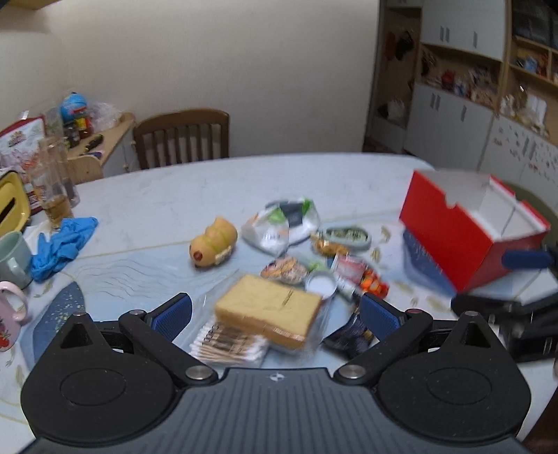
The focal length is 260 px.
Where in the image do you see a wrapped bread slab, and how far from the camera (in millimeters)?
(270, 314), 258 millimeters

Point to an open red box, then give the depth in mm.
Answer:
(467,223), 302 mm

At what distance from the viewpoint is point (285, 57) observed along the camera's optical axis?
1.068 metres

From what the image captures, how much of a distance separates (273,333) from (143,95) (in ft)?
3.901

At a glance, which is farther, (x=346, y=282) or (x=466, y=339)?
(x=346, y=282)

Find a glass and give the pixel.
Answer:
(54, 182)

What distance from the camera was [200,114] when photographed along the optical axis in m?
1.052

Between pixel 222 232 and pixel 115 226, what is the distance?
0.241 meters

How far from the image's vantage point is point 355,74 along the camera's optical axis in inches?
47.75

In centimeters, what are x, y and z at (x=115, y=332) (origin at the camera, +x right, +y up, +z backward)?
(-6.2, -3.8, -8.1)

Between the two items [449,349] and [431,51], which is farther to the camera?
[431,51]

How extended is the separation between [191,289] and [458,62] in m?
3.051

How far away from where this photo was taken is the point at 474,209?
0.508m

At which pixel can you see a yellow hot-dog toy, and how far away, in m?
[213, 241], 0.342 m

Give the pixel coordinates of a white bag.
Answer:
[280, 223]

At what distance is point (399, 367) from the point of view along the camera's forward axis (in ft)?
0.188

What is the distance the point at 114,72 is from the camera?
0.840m

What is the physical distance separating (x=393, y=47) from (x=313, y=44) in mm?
2224

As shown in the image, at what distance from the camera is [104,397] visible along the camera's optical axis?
0.137 feet

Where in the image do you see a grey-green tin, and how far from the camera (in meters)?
(346, 238), 0.402 meters

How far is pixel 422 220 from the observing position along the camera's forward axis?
0.407 m

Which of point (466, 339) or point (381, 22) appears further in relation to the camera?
point (381, 22)

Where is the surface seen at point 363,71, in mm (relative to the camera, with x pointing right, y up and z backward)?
(491, 908, -1211)
